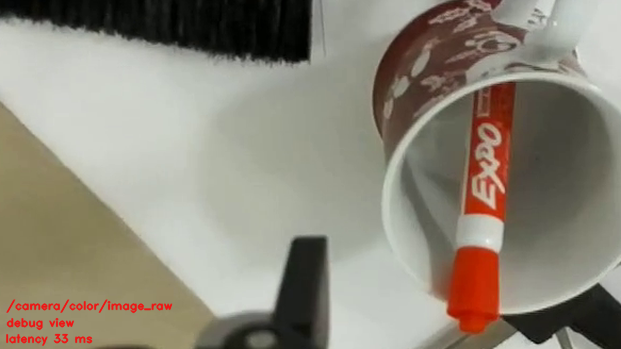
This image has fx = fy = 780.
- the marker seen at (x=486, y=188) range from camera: 24.9 centimeters.
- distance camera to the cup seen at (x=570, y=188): 28.9 centimeters.
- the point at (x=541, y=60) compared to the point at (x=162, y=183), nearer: The point at (x=541, y=60).
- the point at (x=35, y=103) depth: 33.7 centimeters.
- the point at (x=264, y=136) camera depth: 34.2 centimeters.
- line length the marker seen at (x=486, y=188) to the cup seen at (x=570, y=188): 5.7 centimeters.
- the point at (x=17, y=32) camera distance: 32.3 centimeters.
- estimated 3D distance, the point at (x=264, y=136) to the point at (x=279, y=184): 2.5 centimeters.
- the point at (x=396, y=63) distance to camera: 30.5 centimeters.
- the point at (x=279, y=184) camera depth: 35.3 centimeters.
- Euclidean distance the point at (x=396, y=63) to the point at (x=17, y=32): 15.1 centimeters.
